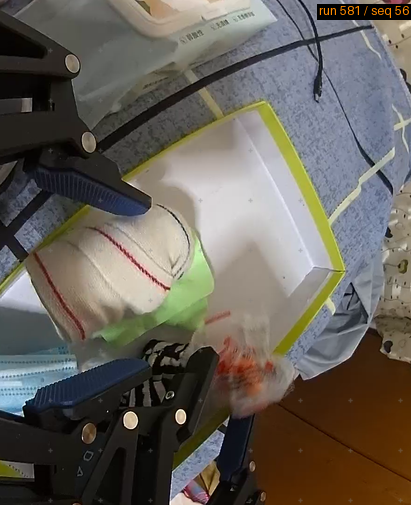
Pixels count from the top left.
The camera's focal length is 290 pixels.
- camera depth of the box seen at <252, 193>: 0.206 meters
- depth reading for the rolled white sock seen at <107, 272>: 0.109 meters
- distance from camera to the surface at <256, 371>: 0.151 meters
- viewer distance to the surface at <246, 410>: 0.147 meters
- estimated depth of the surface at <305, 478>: 0.600 meters
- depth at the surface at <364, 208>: 0.275 meters
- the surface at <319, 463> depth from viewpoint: 0.614 meters
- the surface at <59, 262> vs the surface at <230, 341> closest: the surface at <59, 262>
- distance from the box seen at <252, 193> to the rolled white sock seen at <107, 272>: 0.131 meters
